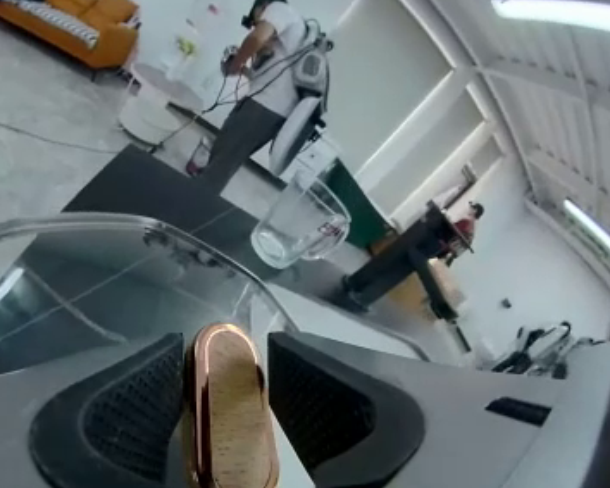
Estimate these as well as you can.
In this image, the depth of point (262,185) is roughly 8.6 ft.
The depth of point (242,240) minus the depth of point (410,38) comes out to -7.2 ft.
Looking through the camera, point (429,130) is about 11.0 ft away.
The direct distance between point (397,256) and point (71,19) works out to 9.5 ft.
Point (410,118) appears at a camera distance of 10.4 ft.
